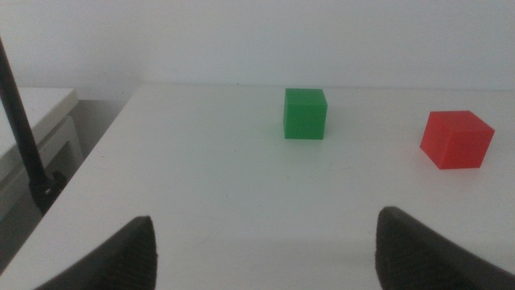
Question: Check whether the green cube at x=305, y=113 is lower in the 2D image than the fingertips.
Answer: No.

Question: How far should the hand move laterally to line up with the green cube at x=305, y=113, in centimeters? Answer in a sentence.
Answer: The left-right offset of the green cube at x=305, y=113 with respect to the end effector is 5.9cm to the right.

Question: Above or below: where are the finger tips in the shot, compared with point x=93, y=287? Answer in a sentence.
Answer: In the shot, the finger tips are above point x=93, y=287.

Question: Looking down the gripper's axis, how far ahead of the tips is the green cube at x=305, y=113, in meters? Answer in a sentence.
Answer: To be level with the green cube at x=305, y=113, the gripper must still advance 0.357m.

